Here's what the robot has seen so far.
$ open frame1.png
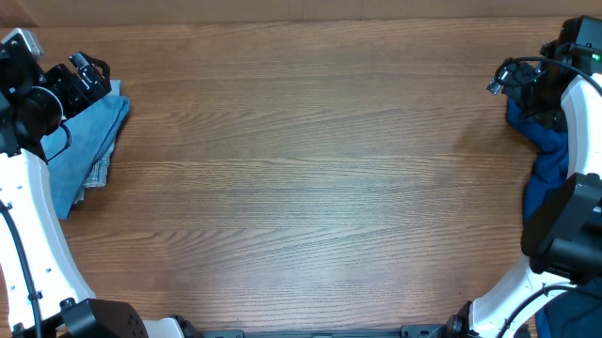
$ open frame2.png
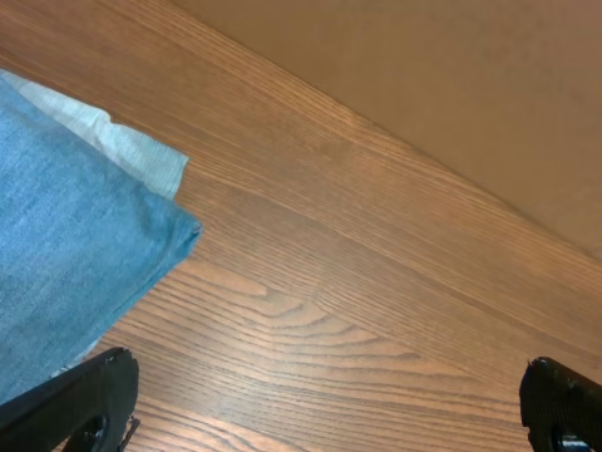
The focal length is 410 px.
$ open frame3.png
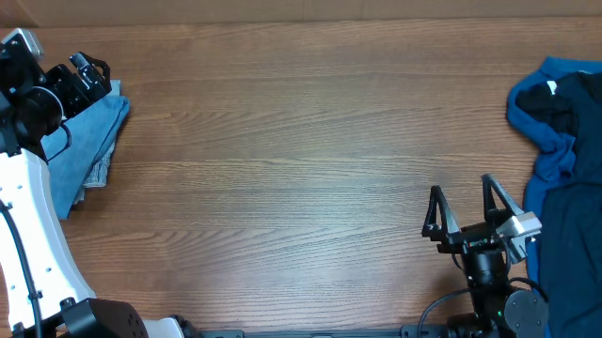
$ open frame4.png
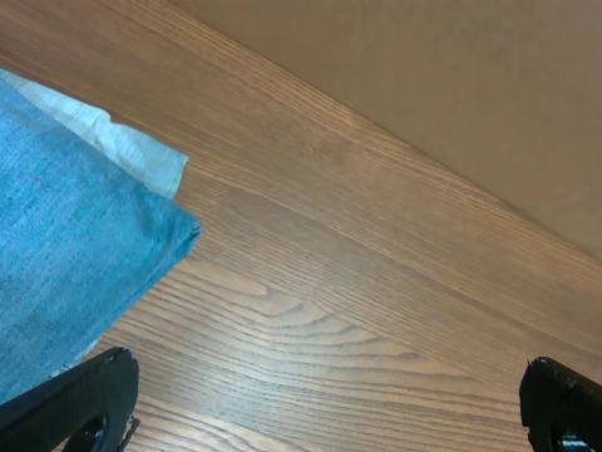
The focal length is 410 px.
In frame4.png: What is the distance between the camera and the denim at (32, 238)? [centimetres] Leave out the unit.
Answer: 28.9
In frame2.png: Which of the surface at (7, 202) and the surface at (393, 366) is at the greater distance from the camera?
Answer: surface at (393, 366)
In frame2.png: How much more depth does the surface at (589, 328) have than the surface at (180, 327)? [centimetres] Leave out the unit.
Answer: 19.2
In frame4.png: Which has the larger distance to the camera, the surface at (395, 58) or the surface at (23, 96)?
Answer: surface at (395, 58)
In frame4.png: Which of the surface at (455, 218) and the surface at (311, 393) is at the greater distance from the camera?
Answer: surface at (455, 218)
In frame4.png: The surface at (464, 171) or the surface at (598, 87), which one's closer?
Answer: surface at (598, 87)
